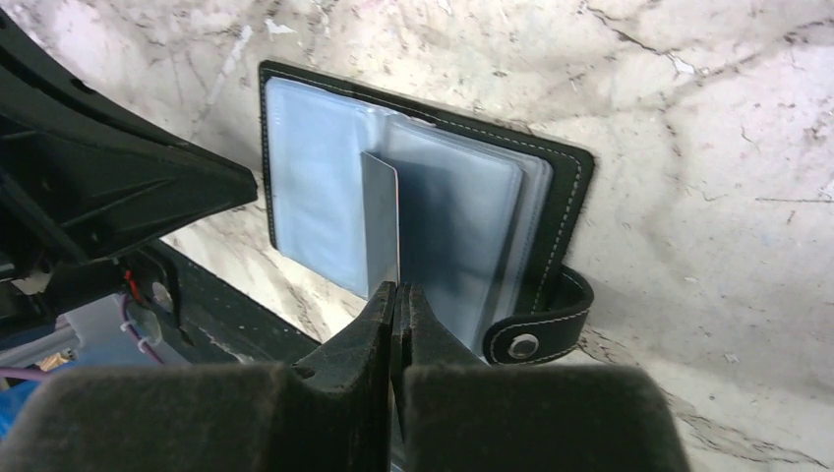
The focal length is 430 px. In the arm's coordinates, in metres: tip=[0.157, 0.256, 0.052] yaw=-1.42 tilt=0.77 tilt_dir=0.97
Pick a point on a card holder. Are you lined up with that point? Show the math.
Card holder: pixel (507, 270)
Where the gripper would land, going straight down: (442, 263)
Offset right in the picture ≈ 0.027 m
Offset up in the picture ≈ 0.002 m
Picture right, in the arm's axes = (cos(yaw), sin(yaw)) = (cos(-1.42), sin(-1.42)) = (0.150, -0.989)
Picture up, in the arm's axes = (-sin(yaw), cos(yaw)) = (0.989, 0.150)
Move = offset right × picture right + offset up × picture up = 0.027 × (0.150, -0.989) + 0.002 × (0.989, 0.150) = (0.006, -0.026) m
New position = tip + move = (0.157, 0.256) + (0.006, -0.026) = (0.163, 0.230) m
Distance to move = √(0.006² + (-0.026)²) = 0.027 m
Lined up (within 0.02 m)? 0.027 ≥ 0.02, so no
